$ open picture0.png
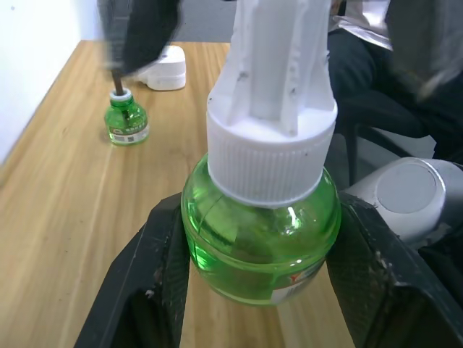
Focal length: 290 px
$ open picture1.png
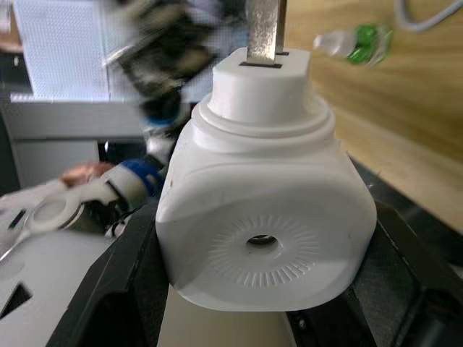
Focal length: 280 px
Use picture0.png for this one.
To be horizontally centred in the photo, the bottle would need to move right.
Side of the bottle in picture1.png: right.
